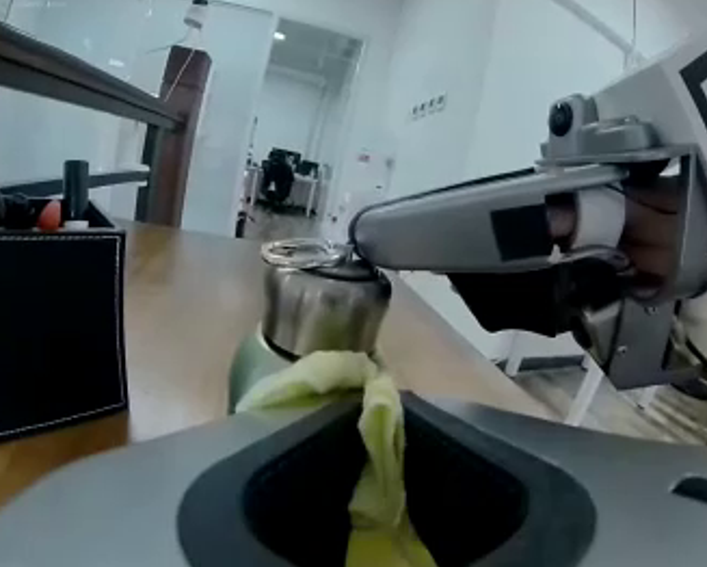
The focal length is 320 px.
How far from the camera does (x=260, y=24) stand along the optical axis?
262.6 cm

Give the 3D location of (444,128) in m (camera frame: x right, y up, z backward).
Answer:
(0.505, 0.865, -1.647)

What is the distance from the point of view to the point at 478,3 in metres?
1.327

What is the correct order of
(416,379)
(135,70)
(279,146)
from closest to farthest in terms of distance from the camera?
(416,379)
(135,70)
(279,146)

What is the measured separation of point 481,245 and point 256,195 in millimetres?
6674

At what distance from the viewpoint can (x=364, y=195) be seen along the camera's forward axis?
249.8 centimetres

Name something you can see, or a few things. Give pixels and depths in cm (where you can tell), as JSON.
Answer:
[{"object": "black pen holder", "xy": [42, 314]}, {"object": "yellow cloth", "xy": [375, 481]}, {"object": "container", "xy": [305, 314], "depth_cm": 11.9}]

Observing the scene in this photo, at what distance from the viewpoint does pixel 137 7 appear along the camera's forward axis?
2264 millimetres

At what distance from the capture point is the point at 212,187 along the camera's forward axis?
10.437 ft

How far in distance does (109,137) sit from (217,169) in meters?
1.190

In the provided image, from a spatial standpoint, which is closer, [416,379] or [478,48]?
[416,379]

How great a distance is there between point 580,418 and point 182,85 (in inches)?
99.16

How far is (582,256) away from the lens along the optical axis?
109 millimetres

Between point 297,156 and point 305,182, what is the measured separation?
543mm

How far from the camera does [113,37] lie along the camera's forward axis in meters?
2.334

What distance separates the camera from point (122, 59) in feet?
8.024

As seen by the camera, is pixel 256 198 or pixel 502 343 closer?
pixel 502 343

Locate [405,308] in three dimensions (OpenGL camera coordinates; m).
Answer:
(0.079, -0.039, -0.502)
